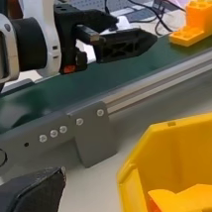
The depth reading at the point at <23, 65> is 0.408 m.
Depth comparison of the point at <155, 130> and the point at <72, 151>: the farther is the point at <72, 151>.
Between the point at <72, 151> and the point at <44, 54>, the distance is 0.118 m.
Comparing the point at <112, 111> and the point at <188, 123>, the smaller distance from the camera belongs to the point at <188, 123>.
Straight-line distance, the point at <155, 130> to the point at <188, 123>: 0.030 m.
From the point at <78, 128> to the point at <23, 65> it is 0.083 m.
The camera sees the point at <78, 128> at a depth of 0.403 m.
